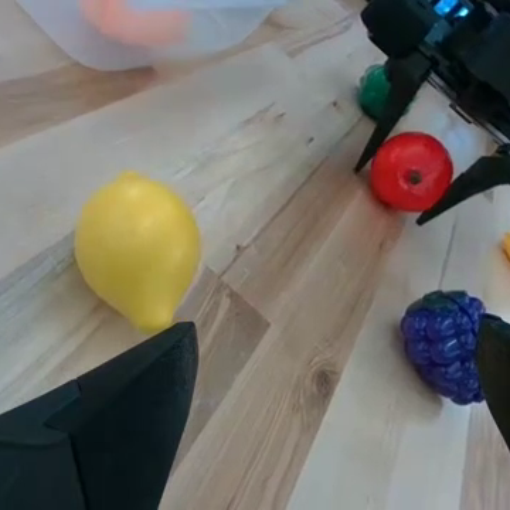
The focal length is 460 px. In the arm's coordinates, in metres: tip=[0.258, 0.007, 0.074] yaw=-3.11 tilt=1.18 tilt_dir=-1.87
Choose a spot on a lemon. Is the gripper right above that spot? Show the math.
Lemon: at (139, 262)
Spot straight below the gripper: (173, 441)
Offset right in the picture ~ -0.036 m
Offset up in the picture ~ 0.040 m
Picture right, in the arm's axes = (cos(yaw), sin(yaw)) = (cos(-3.11), sin(-3.11)) = (-1.000, -0.032)
Picture up, in the arm's axes = (-sin(yaw), cos(yaw)) = (0.032, -1.000)
Move = offset right * picture right + offset up * picture up = -0.036 * (-1.000, -0.032) + 0.040 * (0.032, -1.000) = (0.037, -0.039) m
Target = tip + move = (0.258, 0.007) + (0.037, -0.039) = (0.295, -0.032) m
Length of the move = sqrt(0.037**2 + (-0.039)**2) = 0.054 m
Lined up (within 0.02 m)? 0.054 >= 0.02, so no
